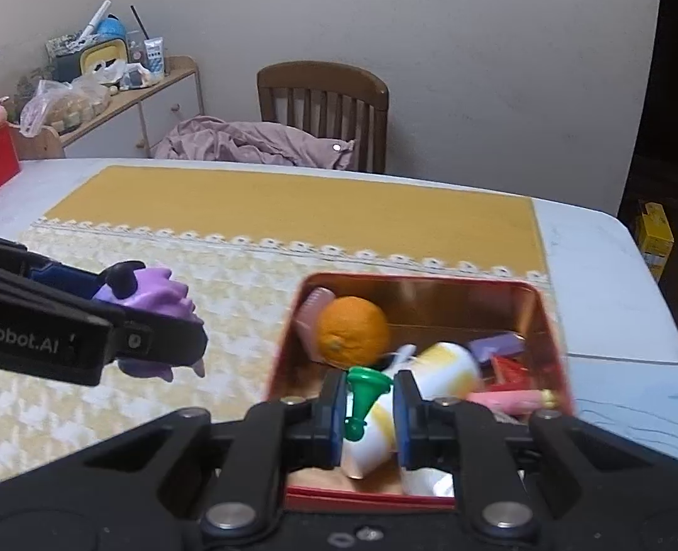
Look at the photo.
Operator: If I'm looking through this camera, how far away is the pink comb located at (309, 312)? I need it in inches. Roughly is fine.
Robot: 14
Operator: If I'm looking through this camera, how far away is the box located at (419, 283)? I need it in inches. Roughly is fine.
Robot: 14
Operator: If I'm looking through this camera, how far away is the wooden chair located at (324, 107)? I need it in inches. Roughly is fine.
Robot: 48
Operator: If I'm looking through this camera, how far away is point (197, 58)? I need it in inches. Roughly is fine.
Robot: 50
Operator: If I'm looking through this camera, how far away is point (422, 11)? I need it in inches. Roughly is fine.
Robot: 42
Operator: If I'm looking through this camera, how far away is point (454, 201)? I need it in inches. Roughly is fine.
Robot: 22
